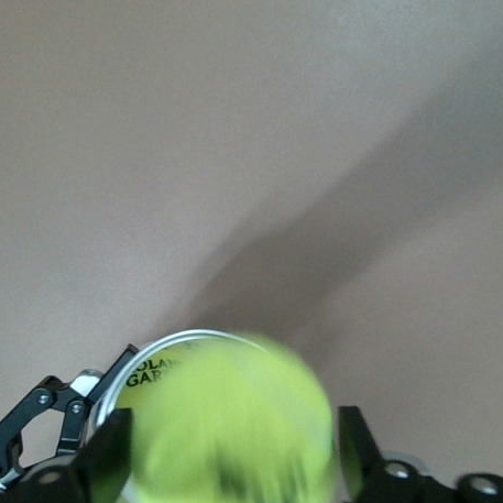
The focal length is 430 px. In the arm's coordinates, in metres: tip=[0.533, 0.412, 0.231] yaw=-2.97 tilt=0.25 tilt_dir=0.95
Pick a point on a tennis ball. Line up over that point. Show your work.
Tennis ball: pixel (232, 439)
Going straight down, the gripper lands at: (235, 420)
Gap right in the picture ≈ 0.003 m
Gap up in the picture ≈ 0.007 m (measured in the arm's xy plane; from this camera angle, the point appears below the landing spot)
Picture right, in the arm's axes = (cos(yaw), sin(yaw)) = (cos(-2.97), sin(-2.97)) = (-0.985, -0.171)
Picture up, in the arm's axes = (-sin(yaw), cos(yaw)) = (0.171, -0.985)
Move = gap right * picture right + gap up * picture up = 0.003 * (-0.985, -0.171) + 0.007 * (0.171, -0.985) = (-0.002, -0.007) m
New position = tip + move = (0.533, 0.412) + (-0.002, -0.007) = (0.531, 0.405) m
Distance to move = sqrt((-0.002)^2 + (-0.007)^2) = 0.007 m
Lined up to begin with (within 0.02 m)? 0.007 < 0.02, so yes
